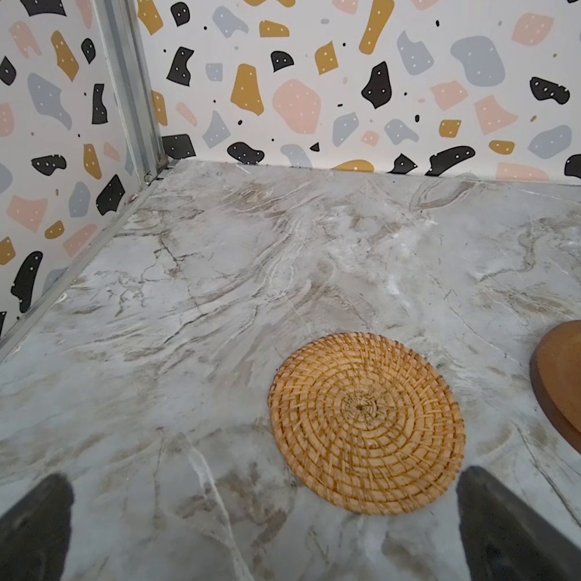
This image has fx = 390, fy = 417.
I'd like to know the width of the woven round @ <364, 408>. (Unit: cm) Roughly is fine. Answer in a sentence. To grasp the woven round @ <364, 408>, the gripper must open about 10 centimetres.
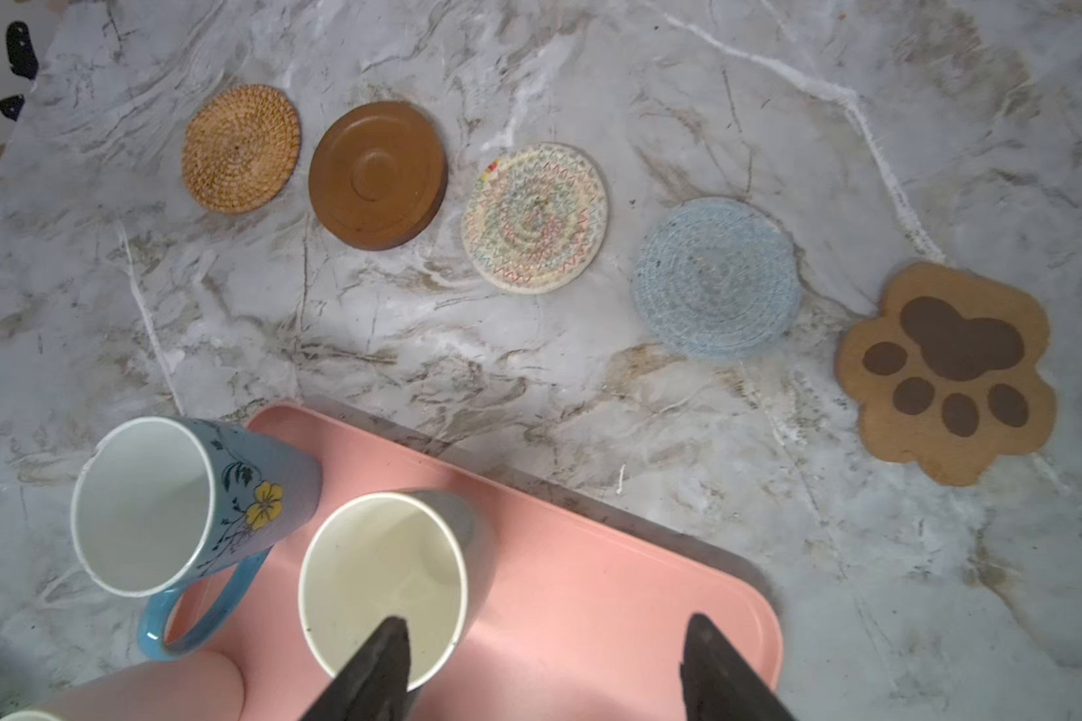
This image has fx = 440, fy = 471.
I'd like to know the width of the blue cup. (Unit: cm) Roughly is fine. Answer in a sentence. To grasp the blue cup, the gripper must open about 11 centimetres.
